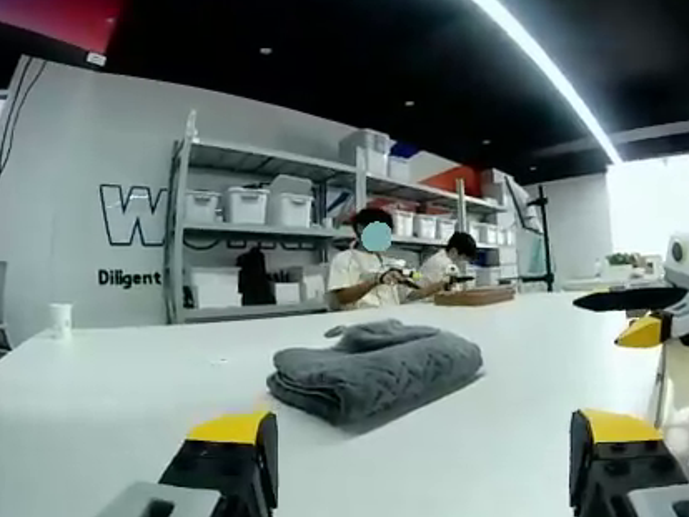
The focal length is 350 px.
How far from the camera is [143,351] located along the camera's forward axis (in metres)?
0.619

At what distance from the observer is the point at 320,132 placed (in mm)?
3453

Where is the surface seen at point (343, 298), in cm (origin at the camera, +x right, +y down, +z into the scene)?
(-0.6, 20.3, 180.2)

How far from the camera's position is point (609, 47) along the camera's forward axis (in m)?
2.107

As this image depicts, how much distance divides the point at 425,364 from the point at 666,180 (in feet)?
18.909

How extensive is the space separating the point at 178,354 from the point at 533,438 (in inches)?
24.08

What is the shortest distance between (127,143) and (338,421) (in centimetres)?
289.2

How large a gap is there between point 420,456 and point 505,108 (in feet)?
13.008

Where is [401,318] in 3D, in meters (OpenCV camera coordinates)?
(0.187, 0.198, 1.144)

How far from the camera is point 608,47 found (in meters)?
2.120

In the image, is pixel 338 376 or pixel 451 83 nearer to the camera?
pixel 338 376

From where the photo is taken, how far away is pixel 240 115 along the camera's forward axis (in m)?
2.955

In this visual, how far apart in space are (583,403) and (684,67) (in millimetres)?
4152

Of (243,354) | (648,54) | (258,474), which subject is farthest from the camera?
(648,54)

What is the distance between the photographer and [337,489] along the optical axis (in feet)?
0.644

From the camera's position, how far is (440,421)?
295 millimetres

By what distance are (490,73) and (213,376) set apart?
337.8 centimetres

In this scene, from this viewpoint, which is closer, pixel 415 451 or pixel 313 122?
pixel 415 451

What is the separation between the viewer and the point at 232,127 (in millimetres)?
2911

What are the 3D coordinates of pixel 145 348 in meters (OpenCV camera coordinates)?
(-0.441, 0.185, 0.659)

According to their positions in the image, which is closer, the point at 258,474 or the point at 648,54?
the point at 258,474

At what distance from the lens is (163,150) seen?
2.542 m

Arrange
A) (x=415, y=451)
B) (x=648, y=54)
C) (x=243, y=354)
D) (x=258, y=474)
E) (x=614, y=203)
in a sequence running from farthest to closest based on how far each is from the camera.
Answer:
(x=614, y=203), (x=648, y=54), (x=243, y=354), (x=415, y=451), (x=258, y=474)
